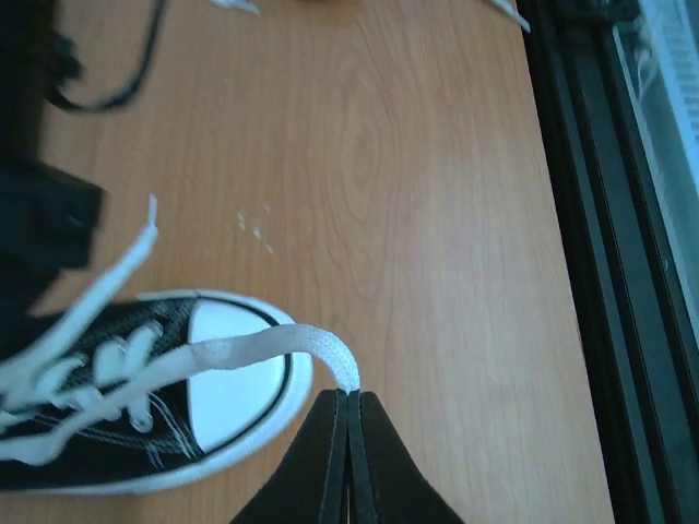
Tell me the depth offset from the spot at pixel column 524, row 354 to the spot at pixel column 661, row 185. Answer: ~48 millimetres.
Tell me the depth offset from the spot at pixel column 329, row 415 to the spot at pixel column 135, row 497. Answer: ~130 millimetres.
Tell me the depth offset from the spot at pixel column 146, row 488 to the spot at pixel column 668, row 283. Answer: ~82 millimetres.
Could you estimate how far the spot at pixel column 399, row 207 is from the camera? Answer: ~272 millimetres.
